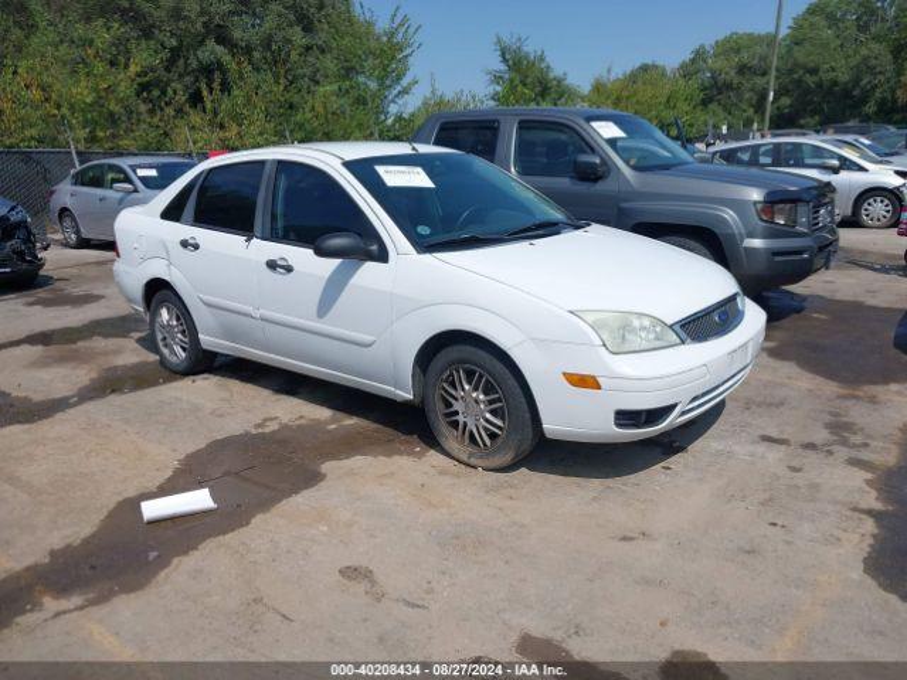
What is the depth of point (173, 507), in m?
4.098
